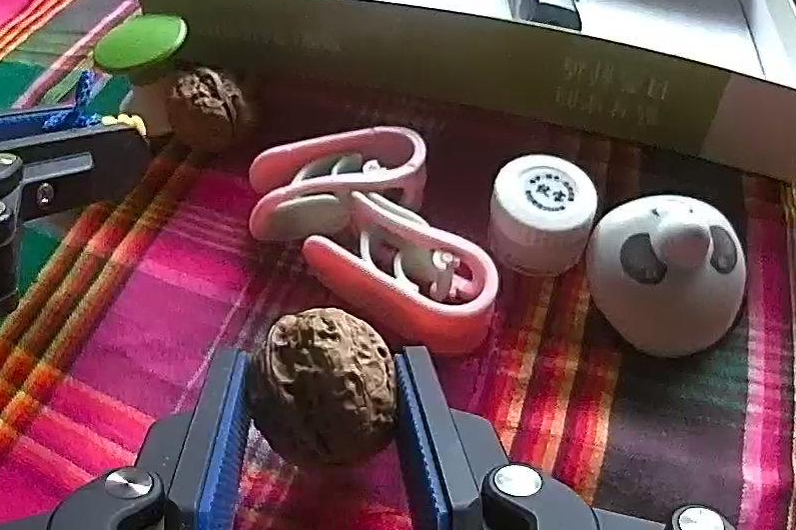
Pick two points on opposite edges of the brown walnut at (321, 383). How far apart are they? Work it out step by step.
Physical span ≈ 3.0 cm
Endpoints: (321, 308), (321, 468)
Span in pixels = 468 − 308 = 160 px
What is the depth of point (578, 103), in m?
0.175
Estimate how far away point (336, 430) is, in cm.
10.2
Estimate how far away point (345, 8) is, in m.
0.185
